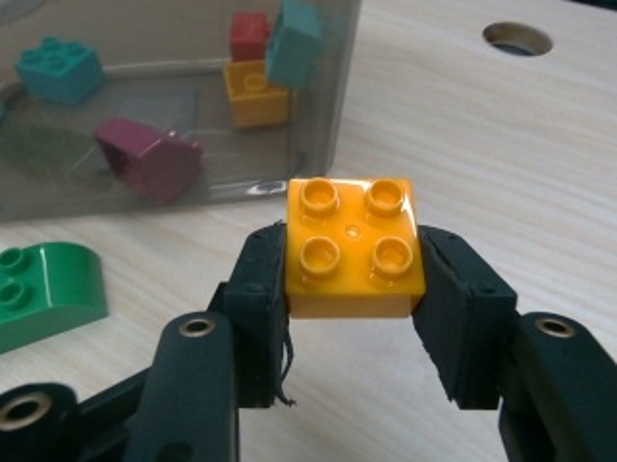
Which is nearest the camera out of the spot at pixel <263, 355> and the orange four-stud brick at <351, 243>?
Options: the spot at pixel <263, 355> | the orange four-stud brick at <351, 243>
the spot at pixel <263, 355>
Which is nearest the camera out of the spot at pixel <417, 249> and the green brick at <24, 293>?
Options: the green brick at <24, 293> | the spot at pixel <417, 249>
the spot at pixel <417, 249>
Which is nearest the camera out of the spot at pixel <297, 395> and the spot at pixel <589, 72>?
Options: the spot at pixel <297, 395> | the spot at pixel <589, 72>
the spot at pixel <297, 395>
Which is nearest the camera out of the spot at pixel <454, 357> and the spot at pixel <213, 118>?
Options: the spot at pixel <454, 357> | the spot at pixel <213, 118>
the spot at pixel <454, 357>
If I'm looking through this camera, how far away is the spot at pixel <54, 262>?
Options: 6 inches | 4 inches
6 inches
